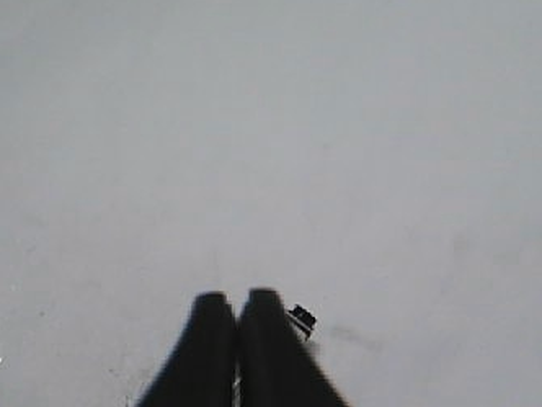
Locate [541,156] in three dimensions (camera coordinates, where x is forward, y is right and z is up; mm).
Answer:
(377, 125, 22)

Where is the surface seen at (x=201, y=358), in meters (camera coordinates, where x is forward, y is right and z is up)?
(0.092, -0.008, -0.017)

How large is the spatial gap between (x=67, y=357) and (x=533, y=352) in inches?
11.09

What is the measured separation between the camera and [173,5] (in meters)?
0.635

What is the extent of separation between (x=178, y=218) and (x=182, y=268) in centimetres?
3.8

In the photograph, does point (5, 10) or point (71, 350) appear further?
point (5, 10)

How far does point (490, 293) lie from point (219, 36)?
0.987 feet

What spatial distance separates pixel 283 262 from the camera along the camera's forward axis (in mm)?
437

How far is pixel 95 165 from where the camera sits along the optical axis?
1.920ft

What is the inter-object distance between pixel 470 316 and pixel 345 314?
0.064 metres

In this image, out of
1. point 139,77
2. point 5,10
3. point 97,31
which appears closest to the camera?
point 139,77

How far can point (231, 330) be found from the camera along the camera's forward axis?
0.099m

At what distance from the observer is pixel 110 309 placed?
0.497 metres

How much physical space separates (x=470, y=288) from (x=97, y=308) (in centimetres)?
24.3

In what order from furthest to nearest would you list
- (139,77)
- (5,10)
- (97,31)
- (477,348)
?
(5,10)
(97,31)
(139,77)
(477,348)

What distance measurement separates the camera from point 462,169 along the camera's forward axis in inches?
15.73

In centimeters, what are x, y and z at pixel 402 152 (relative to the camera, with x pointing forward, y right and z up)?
(42.6, 7.0, 2.7)

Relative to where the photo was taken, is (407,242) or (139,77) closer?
(407,242)

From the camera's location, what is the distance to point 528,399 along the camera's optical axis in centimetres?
32.9

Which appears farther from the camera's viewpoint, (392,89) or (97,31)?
(97,31)

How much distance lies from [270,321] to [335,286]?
1.012ft

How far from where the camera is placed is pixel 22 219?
23.85 inches

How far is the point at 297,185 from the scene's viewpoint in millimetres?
458
